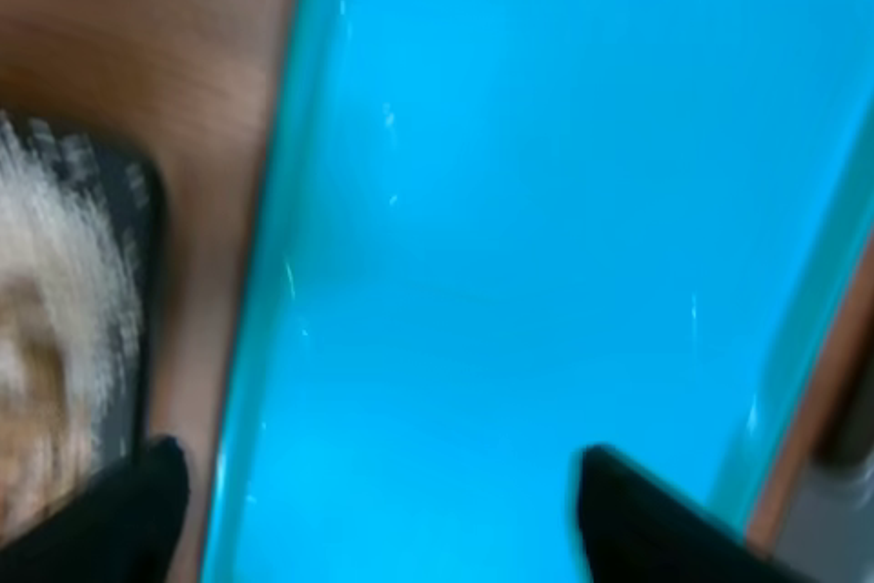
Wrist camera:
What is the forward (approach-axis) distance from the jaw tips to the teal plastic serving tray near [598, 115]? Estimated 194 millimetres.
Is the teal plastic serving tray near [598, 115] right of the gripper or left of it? Right!
